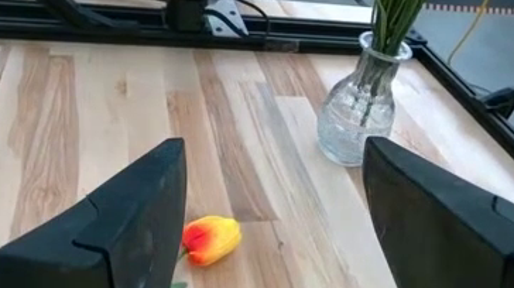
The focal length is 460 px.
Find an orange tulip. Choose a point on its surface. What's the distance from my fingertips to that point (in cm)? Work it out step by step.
Where the fingertips would meet: pixel (279, 157), depth ≈ 10.9 cm
Orange tulip: pixel (213, 235), depth ≈ 35.0 cm
Forward = object depth - fingertip depth = 35.0 - 10.9 = 24.1 cm
Right of the fingertips ≈ -2.6 cm
Down from the fingertips ≈ 10.1 cm
Distance = sqrt(forward^2 + right^2 + down^2) = sqrt(24.1^2 + (-2.6)^2 + 10.1^2) = 26.3 cm
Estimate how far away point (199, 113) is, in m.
0.52
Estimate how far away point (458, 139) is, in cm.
56.1
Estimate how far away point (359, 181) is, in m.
0.47
